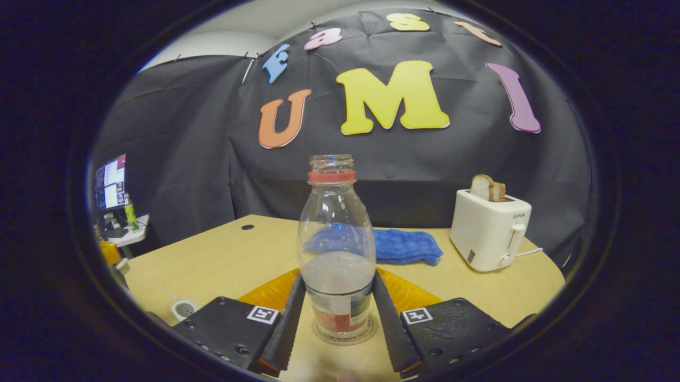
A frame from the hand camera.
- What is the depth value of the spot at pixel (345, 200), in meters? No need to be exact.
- 0.10 meters
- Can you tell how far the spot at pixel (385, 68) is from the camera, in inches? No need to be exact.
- 18 inches
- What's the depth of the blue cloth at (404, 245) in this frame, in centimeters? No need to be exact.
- 40 centimeters
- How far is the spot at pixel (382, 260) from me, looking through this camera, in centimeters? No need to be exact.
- 36 centimeters
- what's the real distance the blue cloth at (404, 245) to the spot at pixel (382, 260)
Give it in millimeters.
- 76 millimeters
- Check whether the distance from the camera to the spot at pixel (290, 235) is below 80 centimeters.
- Yes
